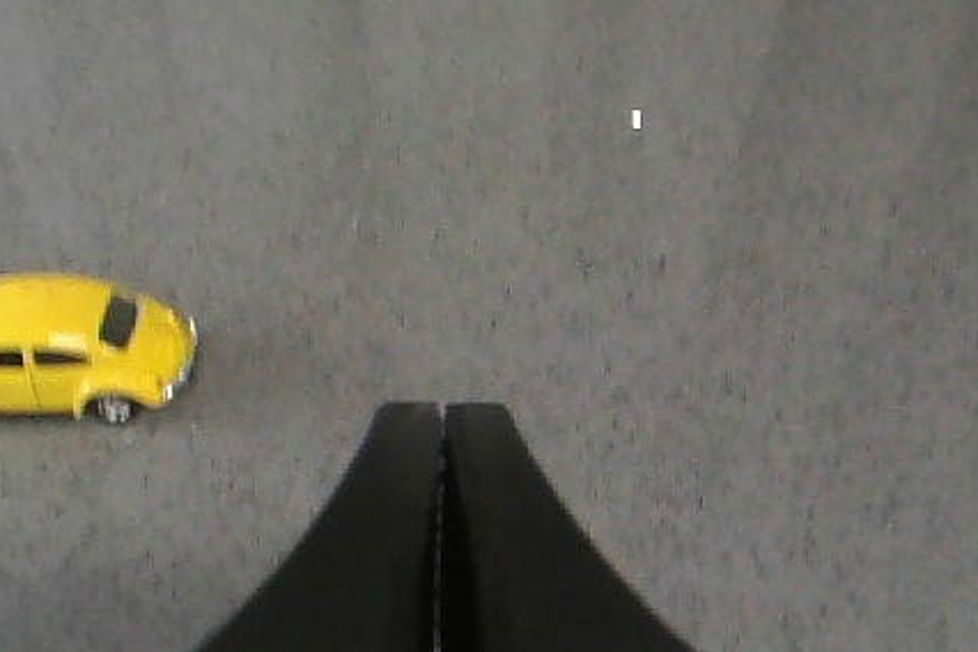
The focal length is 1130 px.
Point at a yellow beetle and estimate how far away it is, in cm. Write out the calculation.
Position in the image: (47, 343)
Edges: (29, 274), (31, 411)
Span in the image = sqrt((31 - 29)^2 + (411 - 274)^2) = 137 px
True span ≈ 4.9 cm
Depth = focal length * true span / span in the image = 1130 * 4.9 / 137 = 40.4 cm
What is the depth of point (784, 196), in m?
0.508
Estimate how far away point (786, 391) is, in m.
0.419
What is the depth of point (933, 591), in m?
0.356
